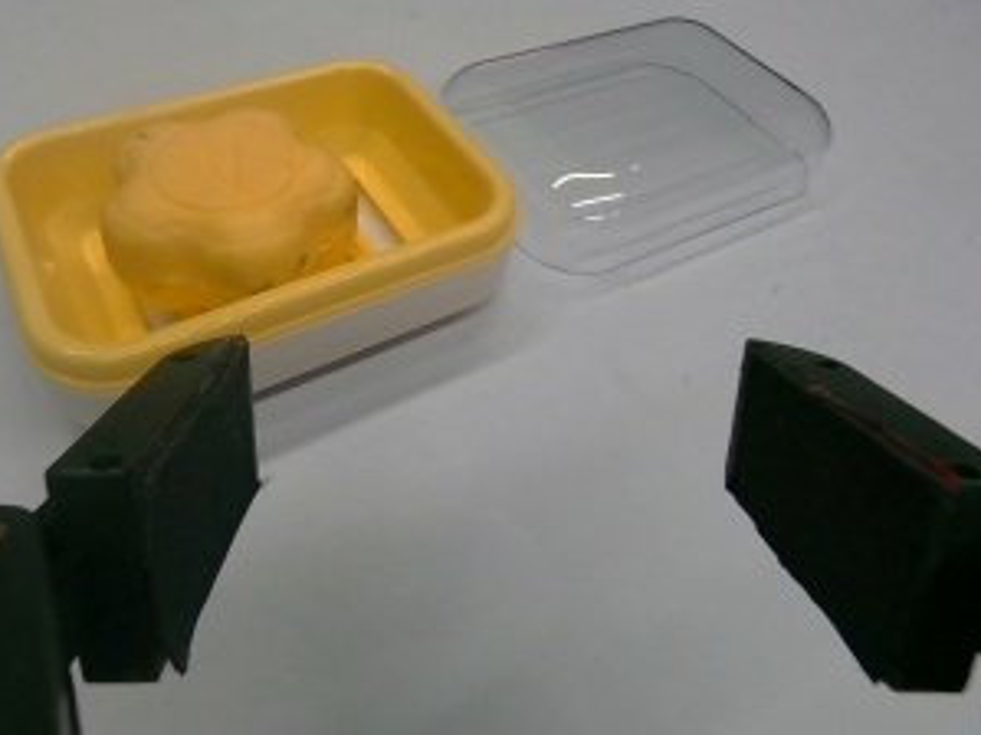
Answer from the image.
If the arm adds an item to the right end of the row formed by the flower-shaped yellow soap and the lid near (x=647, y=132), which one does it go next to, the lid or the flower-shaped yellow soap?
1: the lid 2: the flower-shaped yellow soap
1
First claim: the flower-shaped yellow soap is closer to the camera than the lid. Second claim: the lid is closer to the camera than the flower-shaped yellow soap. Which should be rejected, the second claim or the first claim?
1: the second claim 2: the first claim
1
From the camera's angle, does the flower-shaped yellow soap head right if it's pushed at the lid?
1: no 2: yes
2
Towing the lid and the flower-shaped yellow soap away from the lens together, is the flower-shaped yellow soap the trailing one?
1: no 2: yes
2
